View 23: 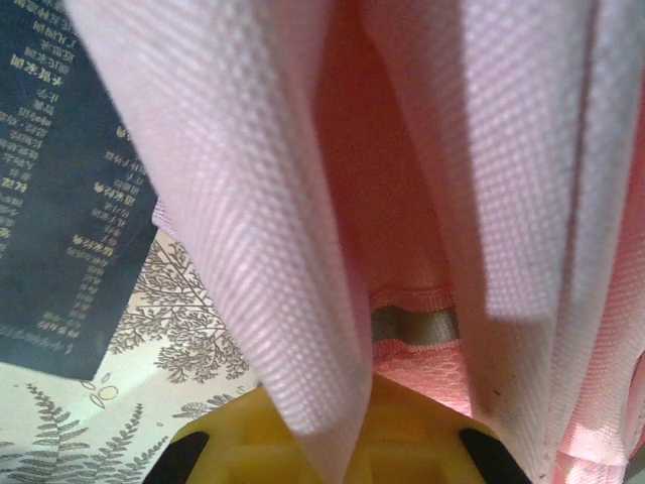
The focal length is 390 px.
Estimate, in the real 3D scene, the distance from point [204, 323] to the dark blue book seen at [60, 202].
Around 79 mm.

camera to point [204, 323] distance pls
Around 169 mm.

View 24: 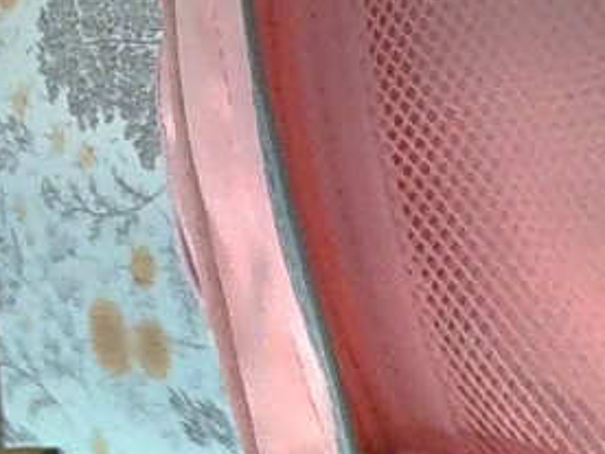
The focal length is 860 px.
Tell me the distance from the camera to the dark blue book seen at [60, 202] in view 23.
Around 109 mm.

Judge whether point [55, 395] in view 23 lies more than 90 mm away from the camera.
Yes.

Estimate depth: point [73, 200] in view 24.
Around 448 mm.

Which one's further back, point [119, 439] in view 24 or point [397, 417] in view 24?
Point [119, 439] in view 24.

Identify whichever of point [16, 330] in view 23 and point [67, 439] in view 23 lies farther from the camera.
Point [67, 439] in view 23.

